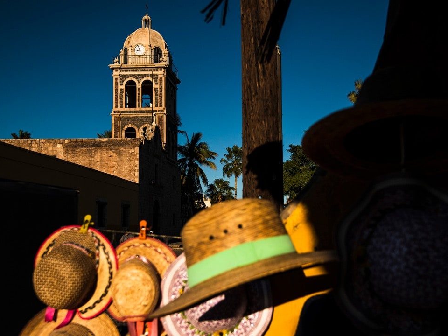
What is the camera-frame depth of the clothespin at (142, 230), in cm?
257.6
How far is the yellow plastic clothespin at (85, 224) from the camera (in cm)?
260.9
